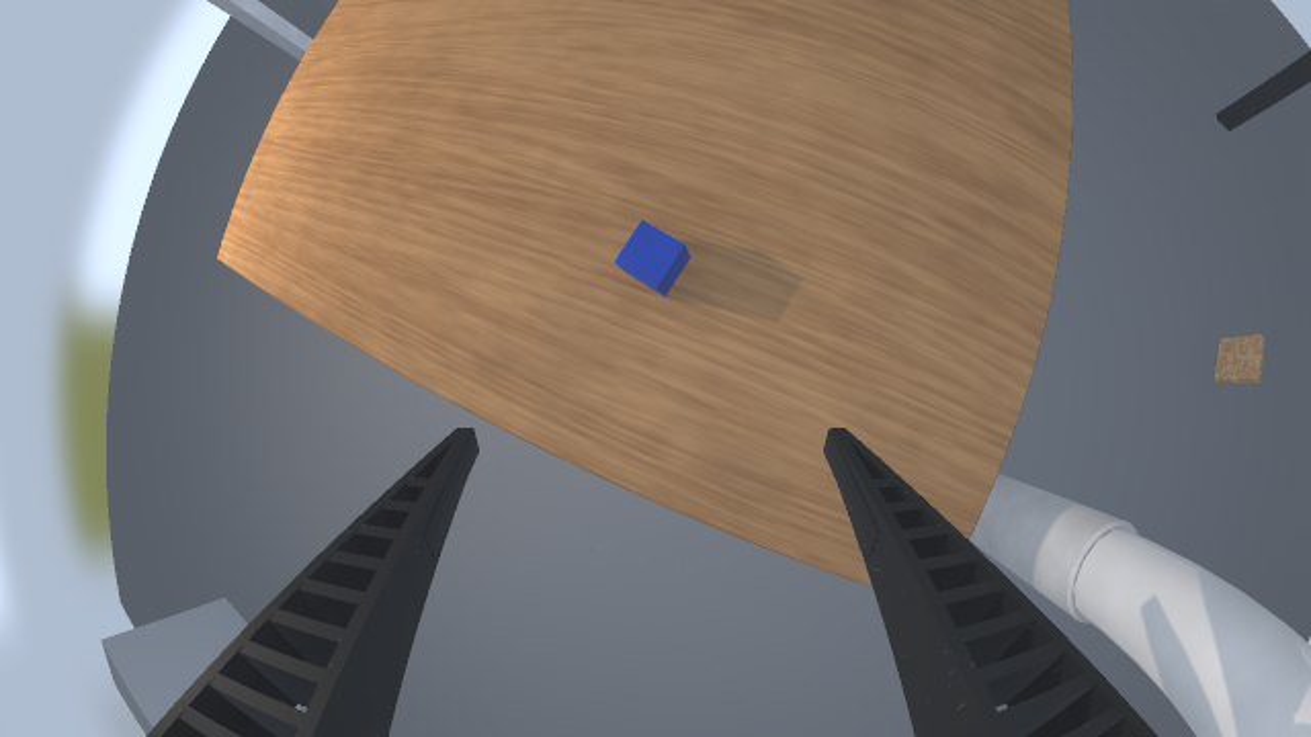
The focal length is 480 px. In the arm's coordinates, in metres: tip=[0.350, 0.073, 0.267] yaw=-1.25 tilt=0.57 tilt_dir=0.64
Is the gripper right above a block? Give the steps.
Block: at (654, 258)
Going straight down, the gripper lands at: (704, 408)
Offset right in the image ~ -0.029 m
Offset up in the image ~ 0.095 m
Image right, in the arm's axes = (cos(yaw), sin(yaw)) = (cos(-1.25), sin(-1.25)) = (0.315, -0.949)
Image up, in the arm's axes = (-sin(yaw), cos(yaw)) = (0.949, 0.315)
Move = offset right * image right + offset up * image up = -0.029 * (0.315, -0.949) + 0.095 * (0.949, 0.315) = (0.081, 0.057) m
New position = tip + move = (0.350, 0.073) + (0.081, 0.057) = (0.431, 0.130) m
Distance to move = sqrt(0.081**2 + 0.057**2) = 0.099 m
Lined up (within 0.02 m)? 0.099 >= 0.02, so no
